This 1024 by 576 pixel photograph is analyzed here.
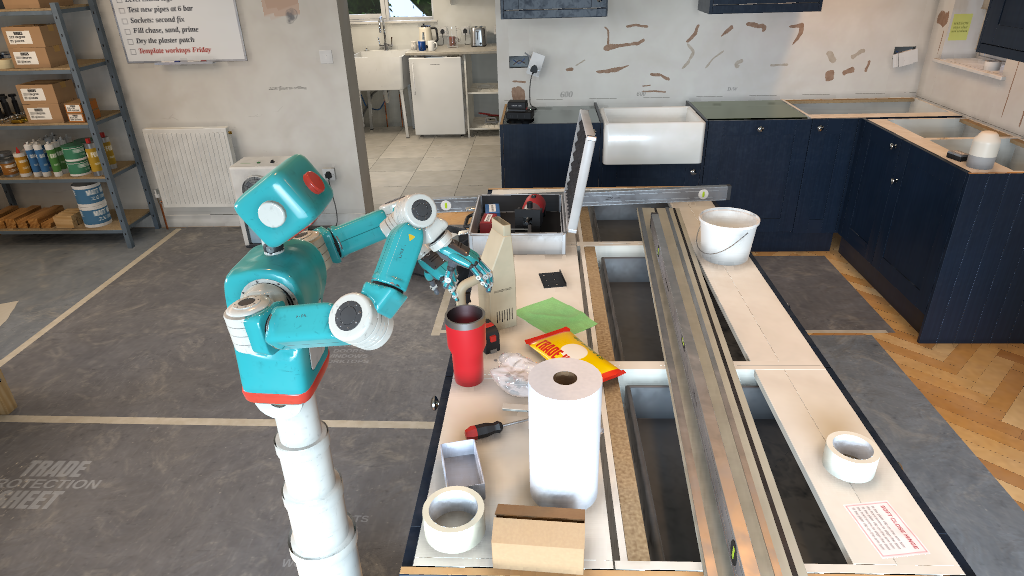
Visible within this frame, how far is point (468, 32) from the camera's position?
7.177 m

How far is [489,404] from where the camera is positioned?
147.8cm

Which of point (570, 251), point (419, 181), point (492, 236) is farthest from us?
point (419, 181)

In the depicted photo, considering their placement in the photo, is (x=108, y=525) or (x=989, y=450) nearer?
(x=108, y=525)

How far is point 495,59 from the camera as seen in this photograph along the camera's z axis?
7323mm

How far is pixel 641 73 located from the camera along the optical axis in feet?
14.167

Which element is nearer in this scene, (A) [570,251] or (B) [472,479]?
(B) [472,479]

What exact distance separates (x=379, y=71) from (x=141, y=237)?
311.3cm

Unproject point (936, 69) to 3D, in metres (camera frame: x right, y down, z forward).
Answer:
(2.654, -1.366, 4.081)

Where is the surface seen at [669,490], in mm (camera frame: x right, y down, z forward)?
(339, 436, 1405)

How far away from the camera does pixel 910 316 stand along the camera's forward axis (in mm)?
3401

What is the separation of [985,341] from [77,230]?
5573mm

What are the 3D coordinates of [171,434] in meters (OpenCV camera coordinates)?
(-1.444, 0.621, 2.768)

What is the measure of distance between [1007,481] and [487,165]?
4.694m

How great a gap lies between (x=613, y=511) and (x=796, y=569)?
0.312 metres

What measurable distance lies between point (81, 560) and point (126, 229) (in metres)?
2.956

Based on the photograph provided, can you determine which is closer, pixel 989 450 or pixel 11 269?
pixel 989 450

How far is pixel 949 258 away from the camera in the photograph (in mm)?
3030

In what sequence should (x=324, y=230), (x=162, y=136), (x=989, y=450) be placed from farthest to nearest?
(x=162, y=136) → (x=989, y=450) → (x=324, y=230)

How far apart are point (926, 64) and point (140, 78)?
5.211 metres

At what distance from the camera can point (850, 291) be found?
3.745 meters

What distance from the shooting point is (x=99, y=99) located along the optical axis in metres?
4.548

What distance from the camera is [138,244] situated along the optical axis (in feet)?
15.290
